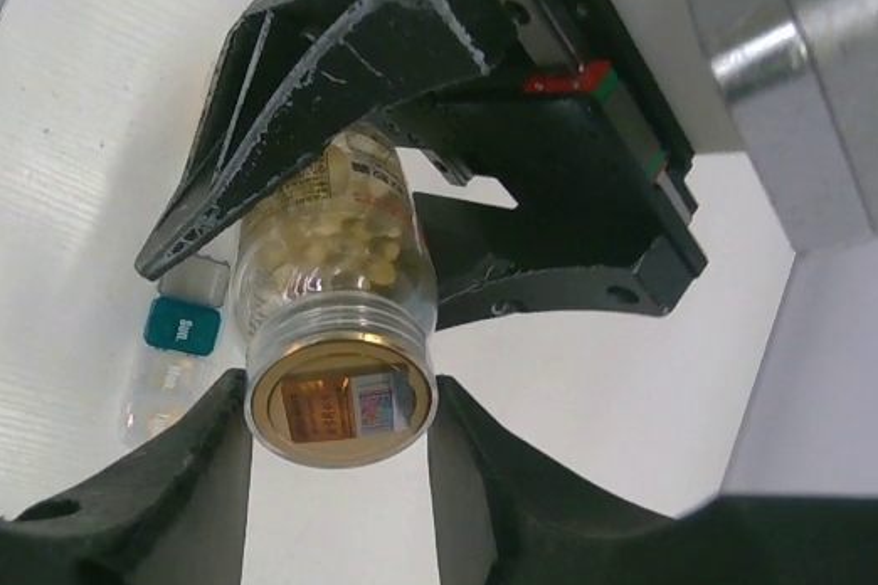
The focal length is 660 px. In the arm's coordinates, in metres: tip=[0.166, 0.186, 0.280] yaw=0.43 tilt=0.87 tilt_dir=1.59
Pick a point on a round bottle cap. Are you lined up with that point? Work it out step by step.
Round bottle cap: at (345, 399)
Going straight down, the gripper lands at: (344, 388)
Gap right in the image ≈ -0.008 m
Gap up in the image ≈ 0.002 m
Image right, in the arm's axes = (cos(yaw), sin(yaw)) = (cos(0.43), sin(0.43)) = (0.909, 0.417)
Image up, in the arm's axes = (-sin(yaw), cos(yaw)) = (-0.417, 0.909)
Move = gap right × image right + gap up × image up = -0.008 × (0.909, 0.417) + 0.002 × (-0.417, 0.909) = (-0.008, -0.002) m
New position = tip + move = (0.166, 0.186) + (-0.008, -0.002) = (0.158, 0.184) m
Length of the move = √((-0.008)² + (-0.002)²) = 0.008 m
Lined up (within 0.02 m)? 0.008 < 0.02, so yes
